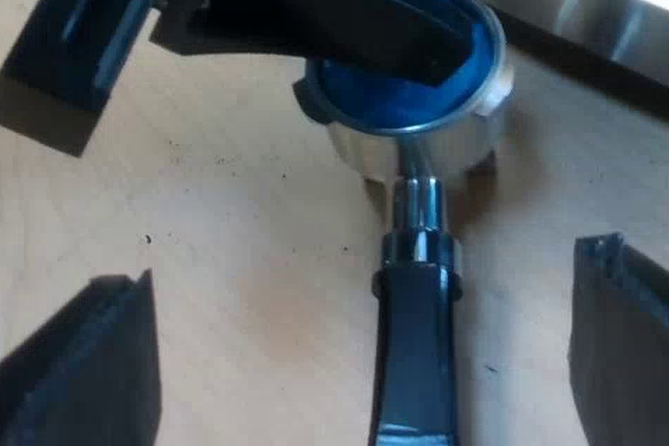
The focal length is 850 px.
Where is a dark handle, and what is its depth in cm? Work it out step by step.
Position in the image: (413, 414)
Opposite edges: (377, 354), (454, 354)
Size in the image = 454 - 377 = 77 px
Actual size ≈ 2.1 cm
Distance = focal length · actual size / size in the image = 850 · 2.1 / 77 = 23.2 cm
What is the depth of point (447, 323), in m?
0.23
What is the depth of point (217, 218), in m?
0.31
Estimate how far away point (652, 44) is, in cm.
27.3
